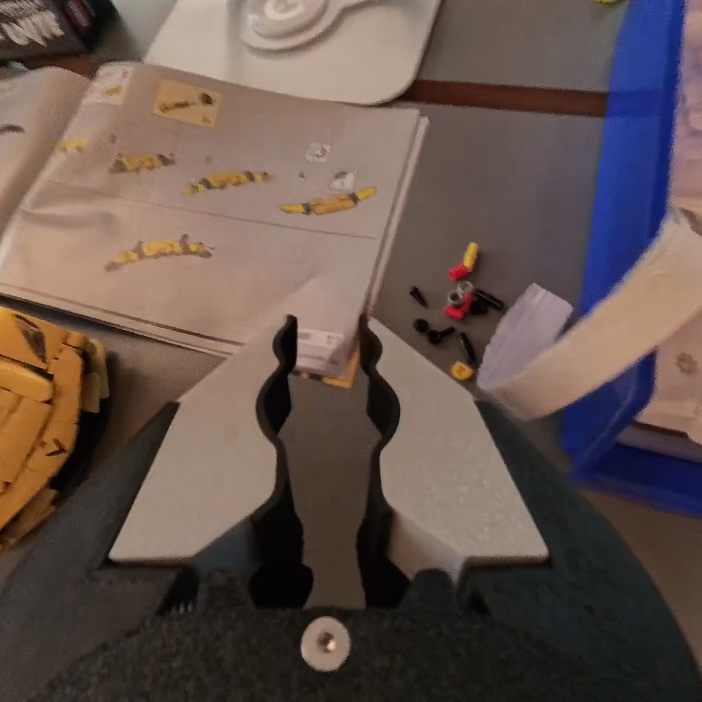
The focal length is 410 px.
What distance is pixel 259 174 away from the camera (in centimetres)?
27.7

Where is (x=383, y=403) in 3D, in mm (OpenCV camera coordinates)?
(8, 14, 103)

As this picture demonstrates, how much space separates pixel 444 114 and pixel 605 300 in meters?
0.22

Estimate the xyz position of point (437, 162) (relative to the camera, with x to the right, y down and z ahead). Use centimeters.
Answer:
(5.3, -11.8, 26.4)

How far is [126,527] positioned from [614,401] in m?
0.12

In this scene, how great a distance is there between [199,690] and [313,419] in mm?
171

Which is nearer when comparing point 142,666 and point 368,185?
point 142,666

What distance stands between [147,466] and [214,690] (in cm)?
4.3

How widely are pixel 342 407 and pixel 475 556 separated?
0.15m

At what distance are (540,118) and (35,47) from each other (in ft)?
1.39

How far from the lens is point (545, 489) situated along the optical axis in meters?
0.07

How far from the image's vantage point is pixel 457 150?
0.870 ft

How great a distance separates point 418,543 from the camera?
66 mm

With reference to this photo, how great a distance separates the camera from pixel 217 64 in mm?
323

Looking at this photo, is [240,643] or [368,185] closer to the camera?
[240,643]

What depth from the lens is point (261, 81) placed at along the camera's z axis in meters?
0.31

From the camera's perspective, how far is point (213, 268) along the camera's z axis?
0.26 meters

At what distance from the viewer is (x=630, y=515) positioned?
0.593ft

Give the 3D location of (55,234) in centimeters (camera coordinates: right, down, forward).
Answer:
(-20.2, -7.8, 27.0)

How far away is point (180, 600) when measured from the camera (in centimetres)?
5.9
